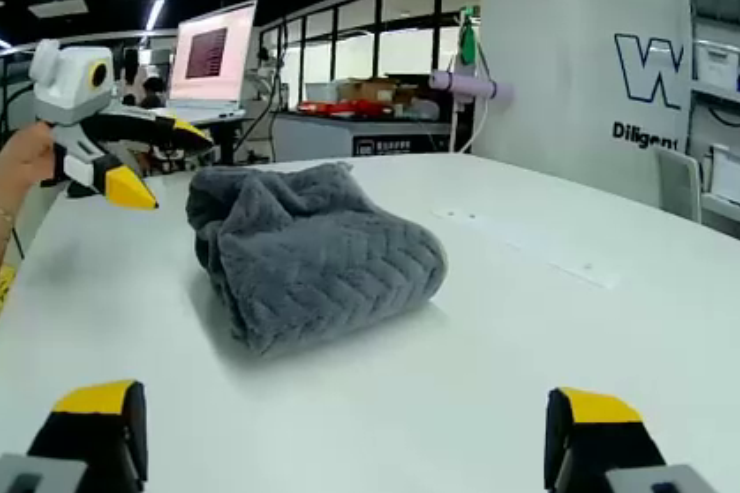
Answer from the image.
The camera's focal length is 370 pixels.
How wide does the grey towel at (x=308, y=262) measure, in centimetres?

roughly 16.3 cm

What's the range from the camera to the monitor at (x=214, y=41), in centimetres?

That's 74.4 cm.

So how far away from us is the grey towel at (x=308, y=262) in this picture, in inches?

Looks like 9.9 in.

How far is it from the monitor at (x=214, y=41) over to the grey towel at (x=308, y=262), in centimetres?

Roughly 70.6 cm.

